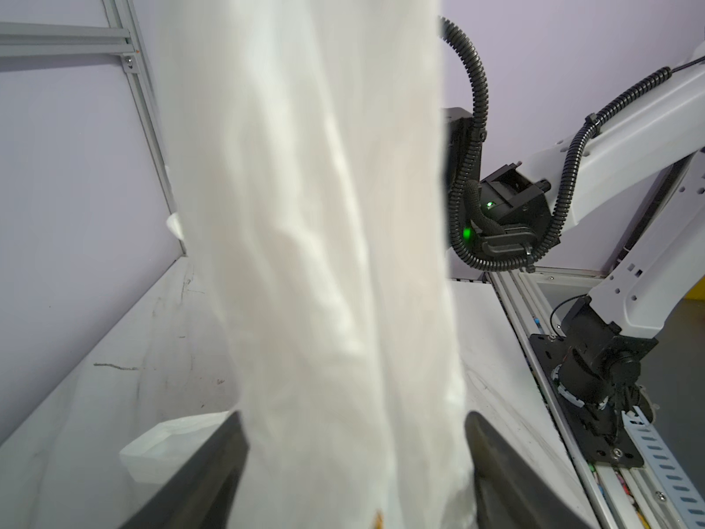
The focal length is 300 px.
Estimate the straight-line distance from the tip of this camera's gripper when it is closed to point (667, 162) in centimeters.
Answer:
30.8

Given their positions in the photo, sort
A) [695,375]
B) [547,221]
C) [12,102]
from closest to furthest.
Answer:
[547,221] → [12,102] → [695,375]

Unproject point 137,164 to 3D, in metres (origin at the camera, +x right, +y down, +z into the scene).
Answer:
(-0.407, -0.177, 0.569)

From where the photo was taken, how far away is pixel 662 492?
356 mm

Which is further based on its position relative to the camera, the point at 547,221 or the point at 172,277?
the point at 172,277

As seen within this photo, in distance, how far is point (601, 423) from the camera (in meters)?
0.403

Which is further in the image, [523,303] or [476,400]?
[523,303]

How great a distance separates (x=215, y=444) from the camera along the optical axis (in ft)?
0.262

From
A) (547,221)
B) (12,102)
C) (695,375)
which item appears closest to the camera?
(547,221)

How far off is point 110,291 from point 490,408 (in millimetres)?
654

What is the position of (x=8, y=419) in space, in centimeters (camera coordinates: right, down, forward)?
(-44.5, 18.7, 39.6)

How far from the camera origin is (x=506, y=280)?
668mm

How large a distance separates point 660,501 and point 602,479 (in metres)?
0.059

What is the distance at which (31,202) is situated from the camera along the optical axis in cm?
40.0

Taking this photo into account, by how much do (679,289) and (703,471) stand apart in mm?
258

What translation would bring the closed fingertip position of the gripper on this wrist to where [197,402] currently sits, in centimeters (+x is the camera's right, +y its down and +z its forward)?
(-21.8, 13.0, 32.7)

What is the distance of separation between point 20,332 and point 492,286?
31.15 inches

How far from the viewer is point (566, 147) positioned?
23.8 cm

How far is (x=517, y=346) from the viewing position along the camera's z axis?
1.721 ft

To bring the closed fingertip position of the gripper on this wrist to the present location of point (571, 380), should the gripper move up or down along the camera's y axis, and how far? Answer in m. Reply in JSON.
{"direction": "down", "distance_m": 0.109}

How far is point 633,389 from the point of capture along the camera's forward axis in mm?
458

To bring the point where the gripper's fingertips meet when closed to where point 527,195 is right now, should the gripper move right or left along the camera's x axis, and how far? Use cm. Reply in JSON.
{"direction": "right", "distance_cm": 13.7}

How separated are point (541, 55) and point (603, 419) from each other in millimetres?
532

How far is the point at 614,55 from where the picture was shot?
470 millimetres

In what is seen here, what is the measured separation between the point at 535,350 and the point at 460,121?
0.451 m

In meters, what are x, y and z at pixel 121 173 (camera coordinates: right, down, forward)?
(-0.410, -0.151, 0.535)

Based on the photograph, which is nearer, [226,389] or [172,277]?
[226,389]
